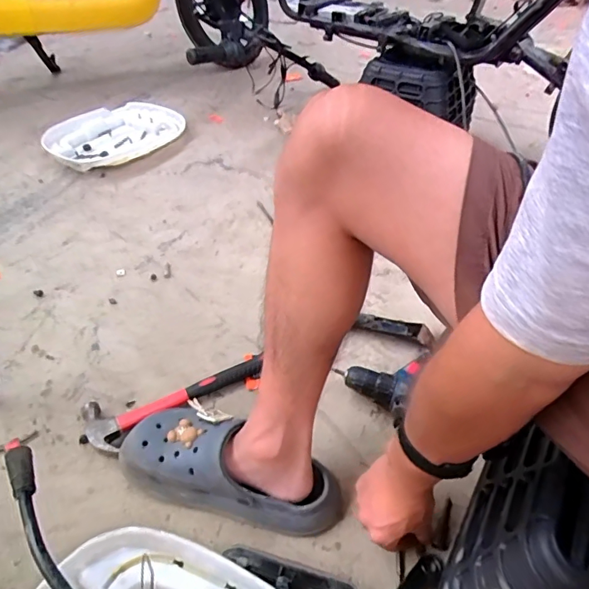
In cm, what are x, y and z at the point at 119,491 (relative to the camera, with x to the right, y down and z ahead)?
(-22.1, 24.9, 56.5)

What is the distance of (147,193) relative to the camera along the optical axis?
1.052 meters

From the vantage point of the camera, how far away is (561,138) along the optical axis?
0.191 meters

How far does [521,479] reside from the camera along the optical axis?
1.374 ft

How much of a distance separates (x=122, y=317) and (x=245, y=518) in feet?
1.336

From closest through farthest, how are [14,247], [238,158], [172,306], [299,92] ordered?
[172,306]
[14,247]
[238,158]
[299,92]

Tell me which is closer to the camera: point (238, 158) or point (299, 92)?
point (238, 158)

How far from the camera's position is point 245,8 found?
1.594 metres

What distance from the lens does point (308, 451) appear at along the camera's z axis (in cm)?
51.1

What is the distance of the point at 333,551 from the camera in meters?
0.522

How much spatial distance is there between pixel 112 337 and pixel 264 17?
143.7cm

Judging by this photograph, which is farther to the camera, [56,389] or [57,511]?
[56,389]

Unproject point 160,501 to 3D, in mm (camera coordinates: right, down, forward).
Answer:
(-165, 255, 551)

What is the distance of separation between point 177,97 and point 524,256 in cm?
147.6

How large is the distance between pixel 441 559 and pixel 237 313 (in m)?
0.468

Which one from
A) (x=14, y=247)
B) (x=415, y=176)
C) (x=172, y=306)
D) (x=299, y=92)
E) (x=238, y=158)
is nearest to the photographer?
(x=415, y=176)

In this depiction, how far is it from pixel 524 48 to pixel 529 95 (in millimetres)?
626

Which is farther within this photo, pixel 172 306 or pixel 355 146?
pixel 172 306

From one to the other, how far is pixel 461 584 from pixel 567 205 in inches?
14.67

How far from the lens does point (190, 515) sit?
0.541 m

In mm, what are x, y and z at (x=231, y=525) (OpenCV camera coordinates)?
(-75, 277, 537)

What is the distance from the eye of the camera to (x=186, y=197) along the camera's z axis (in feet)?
3.357

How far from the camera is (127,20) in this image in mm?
1466
